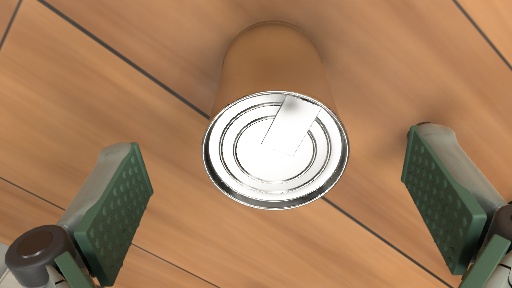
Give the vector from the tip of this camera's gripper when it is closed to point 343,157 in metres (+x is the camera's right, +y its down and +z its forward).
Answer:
(0.028, 0.000, 0.006)

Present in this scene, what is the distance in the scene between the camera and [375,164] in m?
0.248

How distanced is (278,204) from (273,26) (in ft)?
0.303

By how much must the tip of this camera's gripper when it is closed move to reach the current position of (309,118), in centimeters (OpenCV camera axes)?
(1.3, -1.5, -0.4)

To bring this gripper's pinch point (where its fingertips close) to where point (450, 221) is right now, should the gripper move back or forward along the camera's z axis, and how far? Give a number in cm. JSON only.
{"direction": "back", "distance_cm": 3.5}

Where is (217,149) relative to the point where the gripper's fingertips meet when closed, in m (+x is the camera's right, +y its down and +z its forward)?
(-0.022, -0.004, 0.008)

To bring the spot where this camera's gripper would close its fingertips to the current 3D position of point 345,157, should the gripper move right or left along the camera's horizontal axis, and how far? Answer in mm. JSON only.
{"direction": "right", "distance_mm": 28}

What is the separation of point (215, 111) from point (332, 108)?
0.145 ft

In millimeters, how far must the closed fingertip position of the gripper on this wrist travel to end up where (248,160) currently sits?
14

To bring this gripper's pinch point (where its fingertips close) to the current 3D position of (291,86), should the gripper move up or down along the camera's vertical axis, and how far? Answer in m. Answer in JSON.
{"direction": "up", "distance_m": 0.026}

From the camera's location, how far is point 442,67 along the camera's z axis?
20.7cm

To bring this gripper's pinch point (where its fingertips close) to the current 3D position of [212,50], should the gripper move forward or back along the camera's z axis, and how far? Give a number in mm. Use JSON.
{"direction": "forward", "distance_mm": 69}

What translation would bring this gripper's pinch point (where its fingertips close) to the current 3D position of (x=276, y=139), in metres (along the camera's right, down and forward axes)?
(0.002, -0.007, 0.002)

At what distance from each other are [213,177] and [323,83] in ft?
0.197

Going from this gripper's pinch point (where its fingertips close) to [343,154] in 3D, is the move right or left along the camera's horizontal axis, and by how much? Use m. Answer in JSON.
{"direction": "right", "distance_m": 0.028}

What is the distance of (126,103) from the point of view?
0.225 metres

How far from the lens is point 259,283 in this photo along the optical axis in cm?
32.7

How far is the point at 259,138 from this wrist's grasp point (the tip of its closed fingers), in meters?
0.010

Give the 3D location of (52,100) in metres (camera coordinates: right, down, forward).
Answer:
(-0.127, -0.027, 0.225)

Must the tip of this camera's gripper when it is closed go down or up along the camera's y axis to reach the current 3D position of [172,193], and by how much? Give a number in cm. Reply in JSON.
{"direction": "down", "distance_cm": 3.1}
